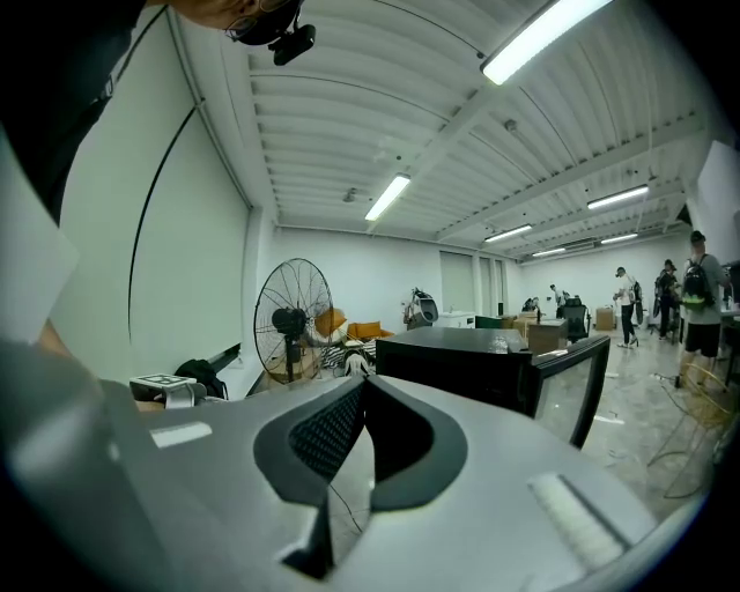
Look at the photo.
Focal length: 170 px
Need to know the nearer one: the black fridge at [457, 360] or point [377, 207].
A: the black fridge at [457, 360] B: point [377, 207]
A: the black fridge at [457, 360]
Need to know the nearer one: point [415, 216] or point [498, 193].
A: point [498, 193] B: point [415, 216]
A: point [498, 193]
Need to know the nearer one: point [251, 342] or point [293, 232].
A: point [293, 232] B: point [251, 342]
B: point [251, 342]
